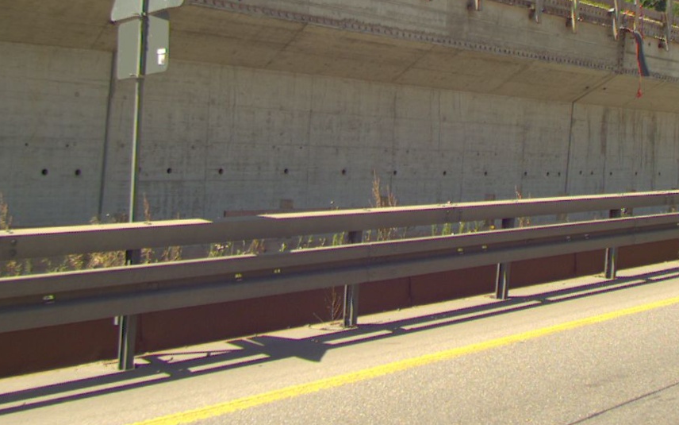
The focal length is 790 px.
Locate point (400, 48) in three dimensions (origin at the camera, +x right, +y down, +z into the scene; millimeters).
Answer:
(931, -2408, 11799)

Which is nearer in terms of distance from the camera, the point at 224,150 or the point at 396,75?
the point at 224,150

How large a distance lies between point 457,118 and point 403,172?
1554 millimetres

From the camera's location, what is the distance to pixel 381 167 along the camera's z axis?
12.8 meters

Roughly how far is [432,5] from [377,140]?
2281 millimetres

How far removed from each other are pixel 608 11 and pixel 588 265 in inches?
265

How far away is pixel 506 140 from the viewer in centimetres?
1478

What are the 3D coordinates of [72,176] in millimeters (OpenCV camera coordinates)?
(-3241, -431, 9688)

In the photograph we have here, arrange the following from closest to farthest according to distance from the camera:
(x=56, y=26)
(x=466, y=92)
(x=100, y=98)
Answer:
(x=56, y=26) → (x=100, y=98) → (x=466, y=92)

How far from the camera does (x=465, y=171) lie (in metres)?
14.2

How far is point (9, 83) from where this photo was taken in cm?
911

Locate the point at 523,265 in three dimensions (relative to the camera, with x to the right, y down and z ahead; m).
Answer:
(2.18, 0.59, 9.33)

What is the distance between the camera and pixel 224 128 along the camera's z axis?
36.0ft

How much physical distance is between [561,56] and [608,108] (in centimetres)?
355

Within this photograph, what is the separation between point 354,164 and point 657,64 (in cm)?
771

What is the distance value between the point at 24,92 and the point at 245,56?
293cm

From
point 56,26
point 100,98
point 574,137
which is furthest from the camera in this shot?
point 574,137

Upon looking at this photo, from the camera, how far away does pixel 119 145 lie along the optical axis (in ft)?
32.8

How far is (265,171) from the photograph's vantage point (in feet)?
37.5

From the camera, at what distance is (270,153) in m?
11.5

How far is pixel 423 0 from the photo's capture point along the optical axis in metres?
11.7

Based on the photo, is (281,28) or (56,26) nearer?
(56,26)
